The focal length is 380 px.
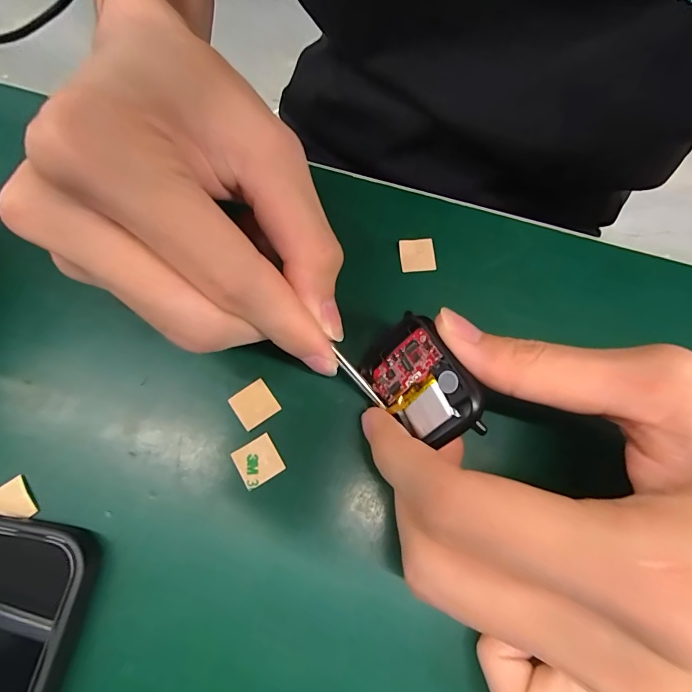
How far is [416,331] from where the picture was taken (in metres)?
0.136

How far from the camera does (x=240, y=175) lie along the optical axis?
12.1 centimetres

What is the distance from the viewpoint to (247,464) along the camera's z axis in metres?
0.141

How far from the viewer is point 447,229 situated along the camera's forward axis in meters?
0.176

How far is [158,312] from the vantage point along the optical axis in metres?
0.110

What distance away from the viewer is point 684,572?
0.229 feet

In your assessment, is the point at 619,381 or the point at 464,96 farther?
the point at 464,96

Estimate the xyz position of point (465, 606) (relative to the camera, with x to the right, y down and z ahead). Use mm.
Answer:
(31, 67, 98)

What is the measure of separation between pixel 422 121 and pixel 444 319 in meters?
0.248

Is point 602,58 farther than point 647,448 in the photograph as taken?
Yes

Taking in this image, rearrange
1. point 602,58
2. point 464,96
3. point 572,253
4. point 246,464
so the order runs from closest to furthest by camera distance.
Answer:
point 246,464, point 572,253, point 602,58, point 464,96

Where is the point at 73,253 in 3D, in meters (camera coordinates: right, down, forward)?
(-0.073, -0.025, 0.101)

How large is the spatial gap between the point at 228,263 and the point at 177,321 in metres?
0.023

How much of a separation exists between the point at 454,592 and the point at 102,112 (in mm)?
149

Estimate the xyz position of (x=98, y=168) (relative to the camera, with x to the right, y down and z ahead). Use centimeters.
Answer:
(-5.7, -4.1, 8.8)

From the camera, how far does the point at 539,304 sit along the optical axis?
0.164 metres

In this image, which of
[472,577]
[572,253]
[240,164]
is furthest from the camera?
[572,253]

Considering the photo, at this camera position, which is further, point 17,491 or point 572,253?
point 572,253

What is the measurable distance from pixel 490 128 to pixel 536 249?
16.3 centimetres

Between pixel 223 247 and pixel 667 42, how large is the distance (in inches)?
9.69

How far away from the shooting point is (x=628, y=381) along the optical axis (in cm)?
10.4

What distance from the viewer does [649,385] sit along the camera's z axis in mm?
102
